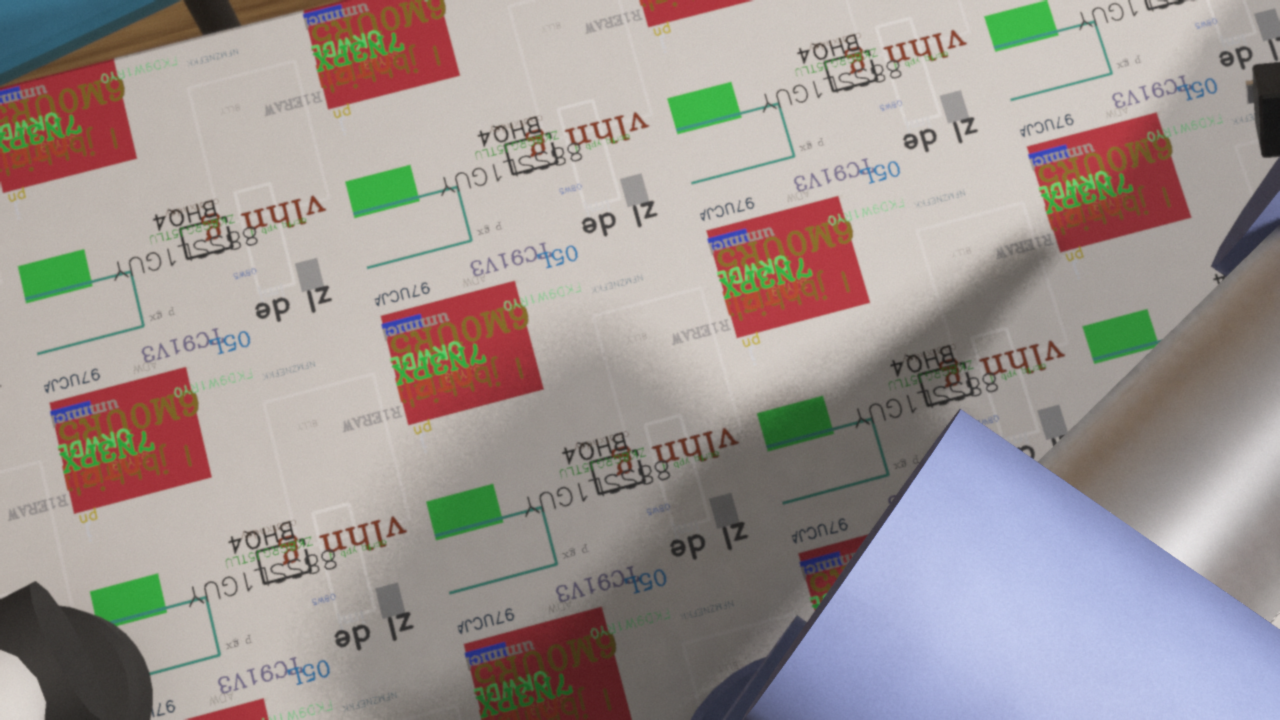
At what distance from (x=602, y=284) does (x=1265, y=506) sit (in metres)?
0.509

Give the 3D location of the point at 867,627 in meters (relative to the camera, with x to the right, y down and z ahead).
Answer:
(0.052, 0.061, 0.504)

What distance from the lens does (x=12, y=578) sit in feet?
3.325

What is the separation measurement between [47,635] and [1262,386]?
1.631 ft

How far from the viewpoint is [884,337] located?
103.7 cm

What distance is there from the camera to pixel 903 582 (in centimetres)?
50.3

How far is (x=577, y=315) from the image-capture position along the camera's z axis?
1.038m

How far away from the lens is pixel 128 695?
968 mm

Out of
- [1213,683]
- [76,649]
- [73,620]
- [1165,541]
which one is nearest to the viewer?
[1213,683]

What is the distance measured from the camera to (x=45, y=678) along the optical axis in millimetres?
862

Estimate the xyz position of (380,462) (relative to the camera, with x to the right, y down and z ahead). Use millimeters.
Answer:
(-121, 48, 1024)

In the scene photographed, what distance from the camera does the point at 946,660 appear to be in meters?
0.500

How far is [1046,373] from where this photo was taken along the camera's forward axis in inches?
40.68

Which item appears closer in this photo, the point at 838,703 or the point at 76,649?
the point at 838,703

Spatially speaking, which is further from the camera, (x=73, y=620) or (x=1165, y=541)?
(x=73, y=620)

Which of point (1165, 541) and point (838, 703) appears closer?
point (838, 703)

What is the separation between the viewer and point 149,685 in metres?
0.994

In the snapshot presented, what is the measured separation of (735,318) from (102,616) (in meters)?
0.324

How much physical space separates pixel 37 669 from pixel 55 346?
0.219 m

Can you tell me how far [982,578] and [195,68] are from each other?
65.9 centimetres

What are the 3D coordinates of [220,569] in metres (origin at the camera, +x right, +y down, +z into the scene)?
(-0.194, 0.097, 1.014)

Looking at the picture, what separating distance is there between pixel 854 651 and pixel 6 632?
0.471 metres

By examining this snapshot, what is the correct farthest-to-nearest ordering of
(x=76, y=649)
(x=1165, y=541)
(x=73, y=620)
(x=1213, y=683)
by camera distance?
(x=73, y=620) > (x=76, y=649) > (x=1165, y=541) > (x=1213, y=683)
